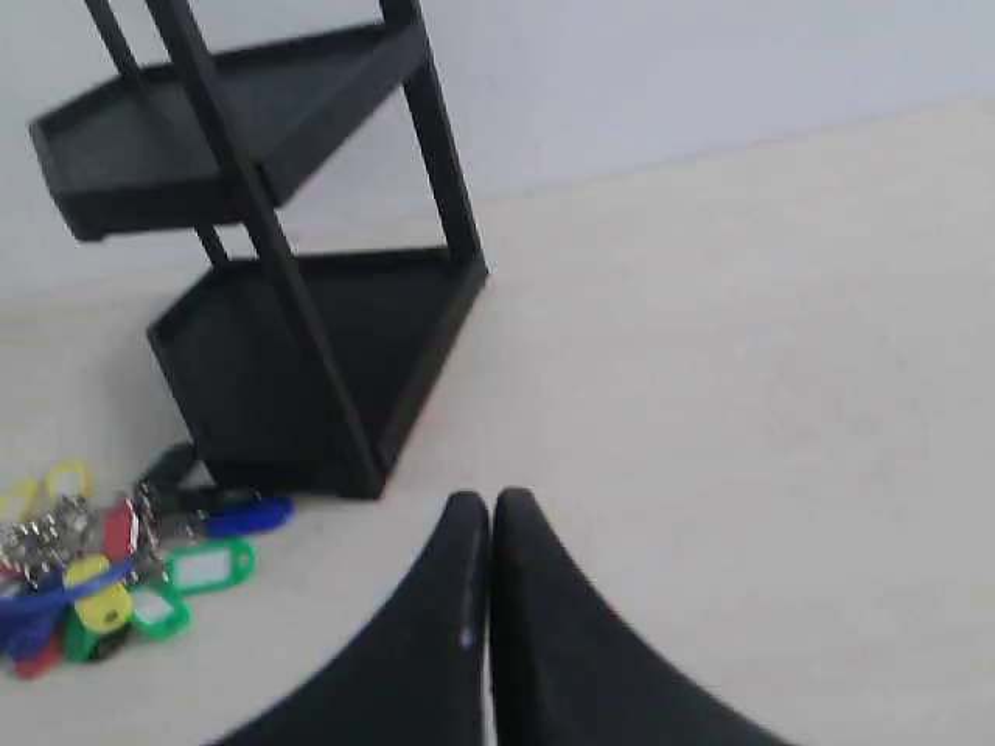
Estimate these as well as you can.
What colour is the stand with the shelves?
The stand is black.

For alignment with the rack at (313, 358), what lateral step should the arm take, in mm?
84 mm left.

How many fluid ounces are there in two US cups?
Two US cups hold 16 US fluid ounces.

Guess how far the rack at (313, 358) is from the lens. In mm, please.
367 mm.

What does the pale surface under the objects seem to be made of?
It looks like light wood or a wood-look laminate.

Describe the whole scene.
A dark tiered stand sits on a pale surface, with a pile of keys and colourful tags at its foot on the left. The right side of the surface is empty, and a plain light wall runs behind it. The dark tips of a gripper reach in from the bottom edge.

